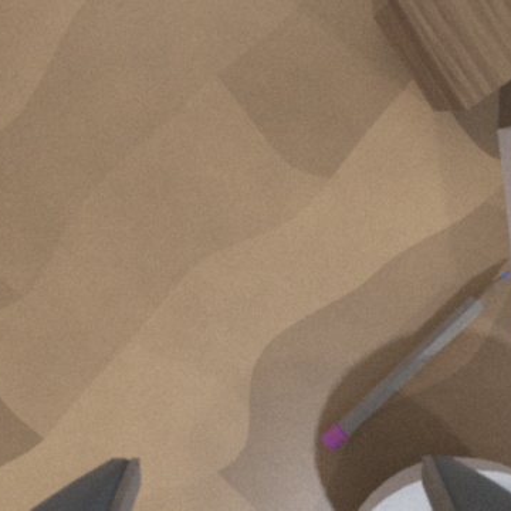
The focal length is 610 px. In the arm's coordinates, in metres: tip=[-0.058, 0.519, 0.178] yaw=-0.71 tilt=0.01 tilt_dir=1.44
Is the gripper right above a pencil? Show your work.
Pencil: at (410, 364)
Where the gripper would land: (280, 272)
Offset right in the picture ≈ 0.051 m
Offset up in the picture ≈ -0.035 m
Picture right, in the arm's axes = (cos(yaw), sin(yaw)) = (cos(-0.71), sin(-0.71)) = (0.758, -0.652)
Picture up, in the arm's axes = (-sin(yaw), cos(yaw)) = (0.652, 0.758)
Move = offset right · picture right + offset up · picture up = 0.051 · (0.758, -0.652) + (-0.035) · (0.652, 0.758) = (0.016, -0.060) m
New position = tip + move = (-0.058, 0.519) + (0.016, -0.060) = (-0.042, 0.459) m
Length of the move = √(0.016² + (-0.060)²) = 0.062 m
Lined up (within 0.02 m)? 0.062 ≥ 0.02, so no
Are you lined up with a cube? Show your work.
Cube: at (473, 43)
Where the gripper would land: (280, 272)
Offset right in the picture ≈ 0.059 m
Offset up in the picture ≈ 0.081 m
Picture right, in the arm's axes = (cos(yaw), sin(yaw)) = (cos(-0.71), sin(-0.71)) = (0.758, -0.652)
Picture up, in the arm's axes = (-sin(yaw), cos(yaw)) = (0.652, 0.758)
Move = offset right · picture right + offset up · picture up = 0.059 · (0.758, -0.652) + 0.081 · (0.652, 0.758) = (0.098, 0.023) m
New position = tip + move = (-0.058, 0.519) + (0.098, 0.023) = (0.040, 0.542) m
Length of the move = √(0.098² + 0.023²) = 0.101 m
Lined up (within 0.02 m)? 0.101 ≥ 0.02, so no
